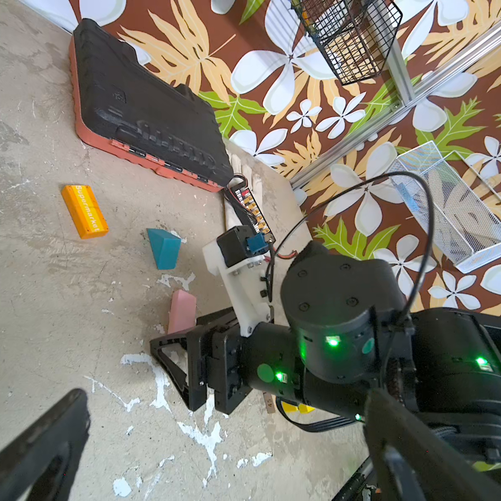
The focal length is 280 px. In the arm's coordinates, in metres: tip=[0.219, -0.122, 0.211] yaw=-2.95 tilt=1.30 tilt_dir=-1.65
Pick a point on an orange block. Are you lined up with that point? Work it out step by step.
Orange block: pixel (79, 197)
Where the gripper would land if lowered vertically: (28, 465)
Offset right in the image: about -0.048 m (measured parallel to the ground, though from here the point appears right of the landing spot)
Offset up in the image: about 0.224 m
Image right, in the arm's axes = (cos(yaw), sin(yaw)) = (cos(-2.95), sin(-2.95)) = (-0.982, -0.190)
Image up, in the arm's axes = (-sin(yaw), cos(yaw)) = (0.190, -0.982)
Move = offset right * image right + offset up * image up = -0.048 * (-0.982, -0.190) + 0.224 * (0.190, -0.982) = (0.090, -0.211) m
Target = tip + move = (0.219, -0.122) + (0.090, -0.211) = (0.309, -0.333) m
Length of the move = sqrt(0.090^2 + (-0.211)^2) = 0.229 m
Lined up (within 0.02 m)? 0.229 >= 0.02, so no
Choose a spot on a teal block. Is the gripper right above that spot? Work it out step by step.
Teal block: pixel (165, 244)
Where the gripper would land if lowered vertically: (28, 465)
Offset right in the image: about 0.062 m
Offset up in the image: about 0.221 m
Image right, in the arm's axes = (cos(yaw), sin(yaw)) = (cos(-2.95), sin(-2.95)) = (-0.982, -0.190)
Image up, in the arm's axes = (-sin(yaw), cos(yaw)) = (0.190, -0.982)
Move = offset right * image right + offset up * image up = 0.062 * (-0.982, -0.190) + 0.221 * (0.190, -0.982) = (-0.019, -0.229) m
Target = tip + move = (0.219, -0.122) + (-0.019, -0.229) = (0.200, -0.351) m
Length of the move = sqrt((-0.019)^2 + (-0.229)^2) = 0.230 m
Lined up (within 0.02 m)? 0.230 >= 0.02, so no
